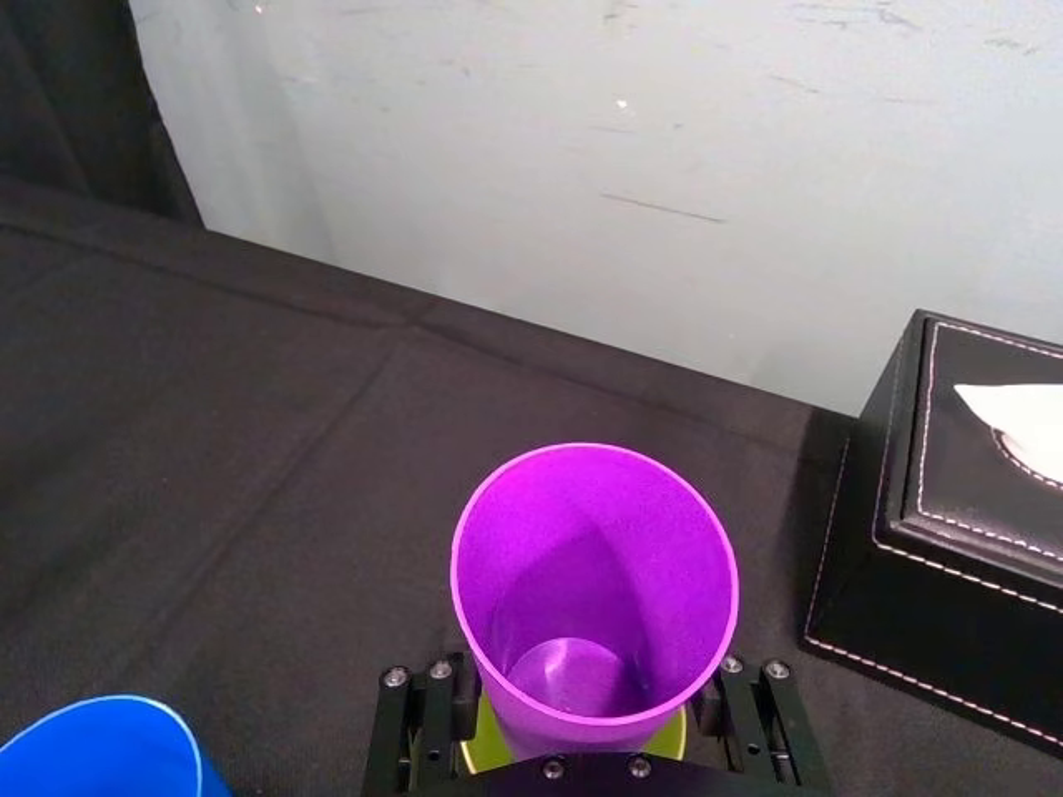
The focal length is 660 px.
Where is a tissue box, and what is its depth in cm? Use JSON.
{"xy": [939, 580], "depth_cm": 21.4}
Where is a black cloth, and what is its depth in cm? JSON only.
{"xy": [253, 432], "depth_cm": 36.2}
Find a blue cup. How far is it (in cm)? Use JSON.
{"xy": [117, 746], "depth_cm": 19.5}
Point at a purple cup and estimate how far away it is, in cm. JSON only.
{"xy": [595, 573], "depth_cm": 18.4}
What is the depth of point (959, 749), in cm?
25.2
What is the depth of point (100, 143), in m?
0.69
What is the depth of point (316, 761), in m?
0.25
